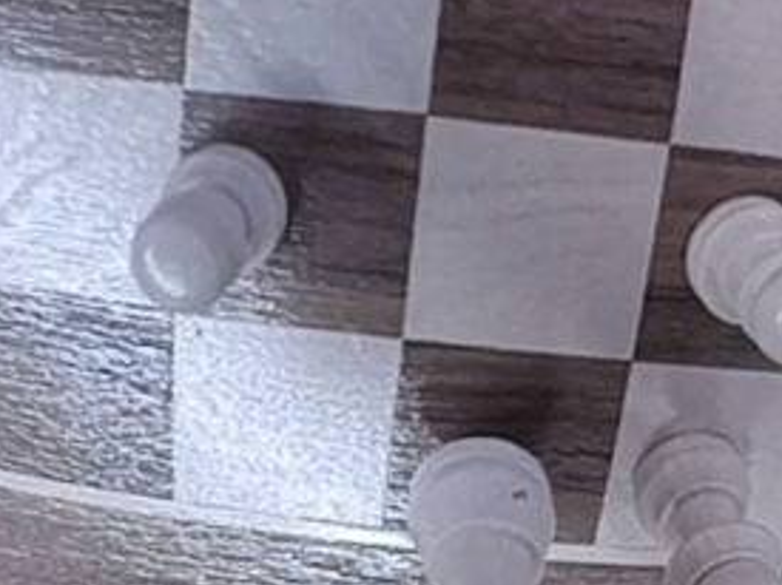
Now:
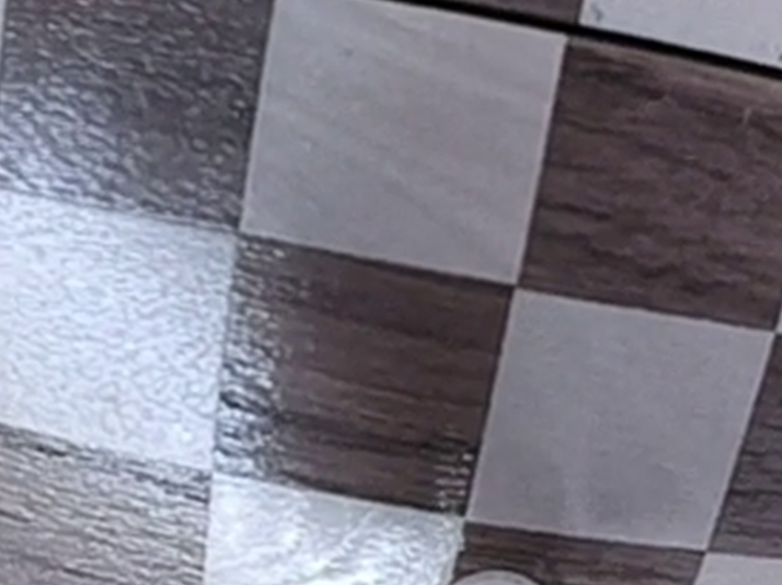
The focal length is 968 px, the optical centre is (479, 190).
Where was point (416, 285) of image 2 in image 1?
out of view
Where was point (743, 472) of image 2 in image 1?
[450, 21]
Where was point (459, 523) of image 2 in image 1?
[177, 93]
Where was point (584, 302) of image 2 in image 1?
out of view
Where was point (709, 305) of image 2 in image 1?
out of view
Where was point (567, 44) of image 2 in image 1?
out of view
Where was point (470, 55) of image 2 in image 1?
out of view
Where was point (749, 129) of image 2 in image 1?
out of view
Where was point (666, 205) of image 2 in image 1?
out of view
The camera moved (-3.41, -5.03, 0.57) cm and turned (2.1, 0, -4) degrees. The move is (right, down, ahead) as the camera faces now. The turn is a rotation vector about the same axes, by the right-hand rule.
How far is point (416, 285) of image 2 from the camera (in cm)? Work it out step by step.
In image 1: out of view, so can't triangulate
Depth by eye ≈ 10.4 cm
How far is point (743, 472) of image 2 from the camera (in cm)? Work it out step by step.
In image 1: (450, 21)
Lens distortion: too large to triangulate
Depth by eye ≈ 11.0 cm
